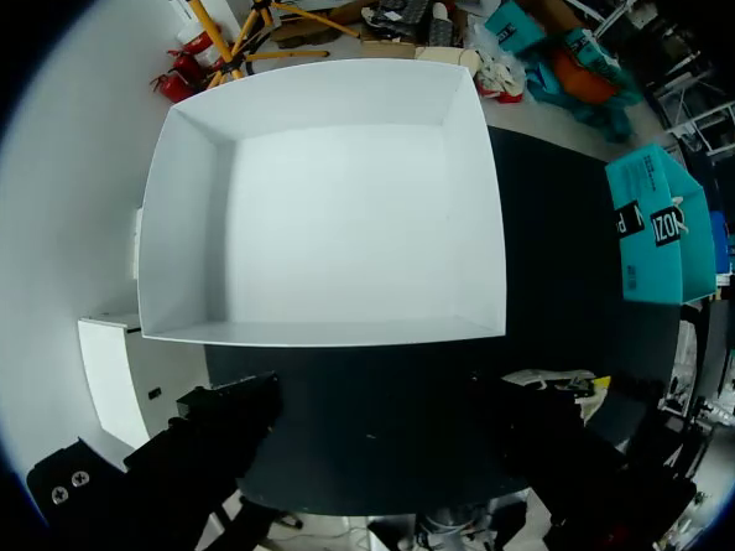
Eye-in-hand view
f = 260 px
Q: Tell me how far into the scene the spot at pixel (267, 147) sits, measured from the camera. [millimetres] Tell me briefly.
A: Maybe 354 millimetres.
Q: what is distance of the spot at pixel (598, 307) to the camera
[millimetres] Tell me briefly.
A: About 337 millimetres.
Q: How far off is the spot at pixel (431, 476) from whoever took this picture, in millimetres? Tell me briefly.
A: Roughly 332 millimetres.
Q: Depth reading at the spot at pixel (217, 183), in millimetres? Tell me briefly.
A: That's 355 millimetres.
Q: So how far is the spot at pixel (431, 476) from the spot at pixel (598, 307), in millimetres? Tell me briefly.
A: Somewhere around 422 millimetres.
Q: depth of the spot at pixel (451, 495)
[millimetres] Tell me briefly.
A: That's 329 millimetres.
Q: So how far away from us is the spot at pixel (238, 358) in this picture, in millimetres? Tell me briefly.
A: I'd say 345 millimetres.
